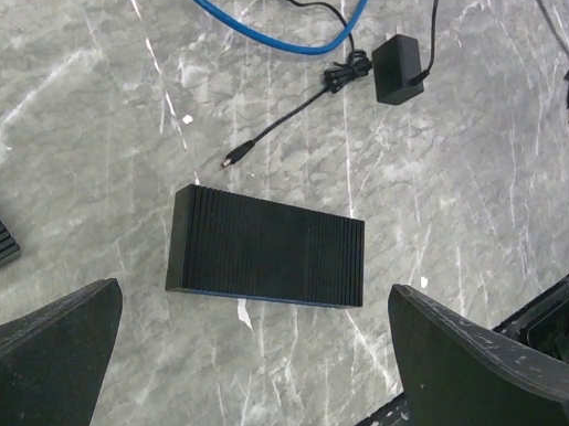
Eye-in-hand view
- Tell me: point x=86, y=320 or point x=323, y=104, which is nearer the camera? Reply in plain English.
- Point x=86, y=320 is the nearer one.
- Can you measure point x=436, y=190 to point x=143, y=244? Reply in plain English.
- I get 28.1 cm.
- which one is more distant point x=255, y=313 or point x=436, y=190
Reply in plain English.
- The farther one is point x=436, y=190.
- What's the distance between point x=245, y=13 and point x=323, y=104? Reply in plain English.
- About 9.3 cm.
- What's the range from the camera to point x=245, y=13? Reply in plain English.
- Looks like 37.8 cm.
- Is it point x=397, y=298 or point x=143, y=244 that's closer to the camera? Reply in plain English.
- That's point x=397, y=298.
